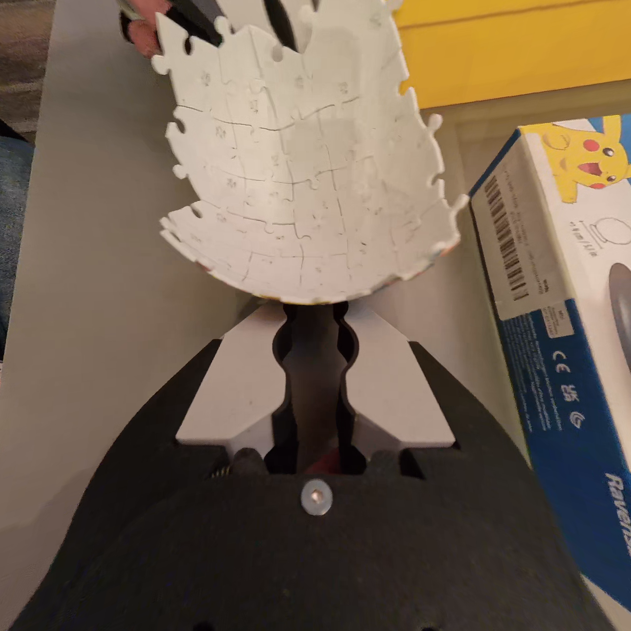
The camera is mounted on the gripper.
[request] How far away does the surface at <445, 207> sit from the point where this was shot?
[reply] 97 mm
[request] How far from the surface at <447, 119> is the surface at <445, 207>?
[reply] 133 mm
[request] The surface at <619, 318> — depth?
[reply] 99 mm
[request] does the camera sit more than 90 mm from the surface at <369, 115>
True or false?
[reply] true
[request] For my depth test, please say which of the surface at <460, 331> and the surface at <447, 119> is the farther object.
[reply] the surface at <447, 119>
